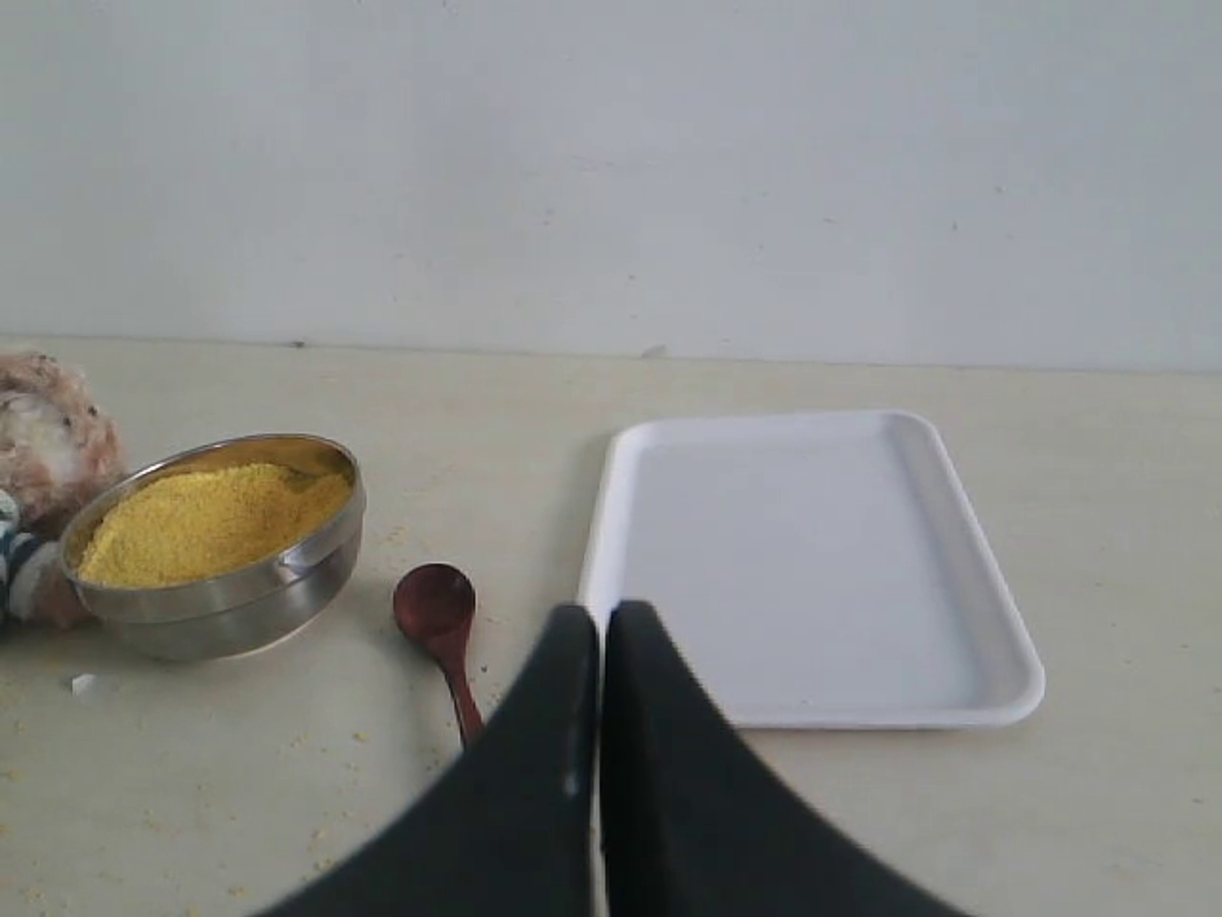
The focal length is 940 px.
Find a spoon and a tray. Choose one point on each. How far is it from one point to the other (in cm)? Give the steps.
Spoon: at (434, 597), depth ≈ 46.4 cm
Tray: at (808, 553), depth ≈ 48.4 cm
Offset across the image ≈ 19.0 cm
Depth offset = 48.4 - 46.4 = 2.0 cm
Total distance = √(offset across the image² + depth offset²) = √(19.0² + 2.0²) = 19.1 cm
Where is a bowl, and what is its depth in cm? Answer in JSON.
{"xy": [235, 612], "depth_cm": 41.8}
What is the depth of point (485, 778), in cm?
7.7
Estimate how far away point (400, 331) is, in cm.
77.9
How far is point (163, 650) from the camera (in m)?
0.430
